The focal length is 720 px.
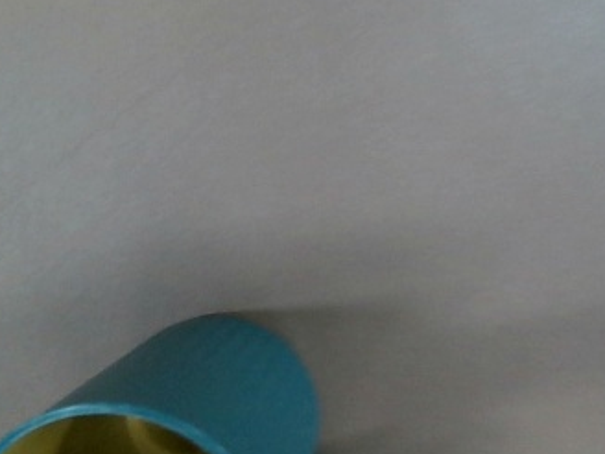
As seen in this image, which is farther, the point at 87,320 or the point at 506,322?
the point at 87,320

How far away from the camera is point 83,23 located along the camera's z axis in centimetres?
26.1

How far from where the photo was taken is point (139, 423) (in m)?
0.26

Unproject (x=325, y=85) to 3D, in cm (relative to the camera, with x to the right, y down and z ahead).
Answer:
(0.8, -4.8, 24.9)

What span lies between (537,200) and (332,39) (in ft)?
0.29

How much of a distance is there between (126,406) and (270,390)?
55mm

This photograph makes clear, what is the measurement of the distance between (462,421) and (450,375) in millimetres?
18

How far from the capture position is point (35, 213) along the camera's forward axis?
0.891ft

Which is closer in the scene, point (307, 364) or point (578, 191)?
point (578, 191)

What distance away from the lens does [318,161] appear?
0.828 ft

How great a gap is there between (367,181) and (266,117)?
0.04 meters

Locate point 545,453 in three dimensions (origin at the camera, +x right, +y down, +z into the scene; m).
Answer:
(0.089, 0.083, 0.250)

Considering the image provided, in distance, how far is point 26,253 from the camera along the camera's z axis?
274 mm

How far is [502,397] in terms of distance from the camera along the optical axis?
0.25 m

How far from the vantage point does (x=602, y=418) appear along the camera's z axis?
0.24 metres

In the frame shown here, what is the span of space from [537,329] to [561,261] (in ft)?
0.09

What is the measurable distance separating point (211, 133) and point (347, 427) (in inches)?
4.60

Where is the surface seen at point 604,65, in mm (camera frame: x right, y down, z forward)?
(101, -55, 233)

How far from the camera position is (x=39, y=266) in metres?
0.27

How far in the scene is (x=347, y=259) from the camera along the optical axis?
0.26 meters

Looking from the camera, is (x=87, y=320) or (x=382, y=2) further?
(x=87, y=320)
